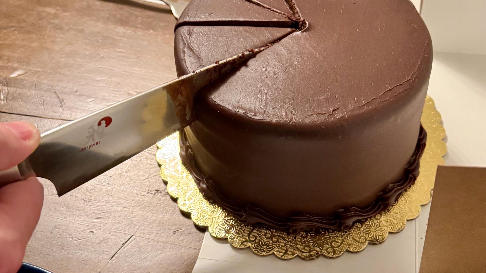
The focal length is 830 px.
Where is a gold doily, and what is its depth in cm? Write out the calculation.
Location: (307, 238)
Endpoints: (187, 214), (429, 197)
Size in the image = √((429 - 187)² + (214 - 197)²) = 243 px
Actual size ≈ 19.4 cm
Depth = focal length · actual size / size in the image = 830 · 19.4 / 243 = 66.3 cm
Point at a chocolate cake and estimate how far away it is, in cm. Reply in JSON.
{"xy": [304, 96], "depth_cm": 61.0}
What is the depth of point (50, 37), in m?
0.812
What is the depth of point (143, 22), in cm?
82.9
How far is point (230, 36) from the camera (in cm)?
65.4
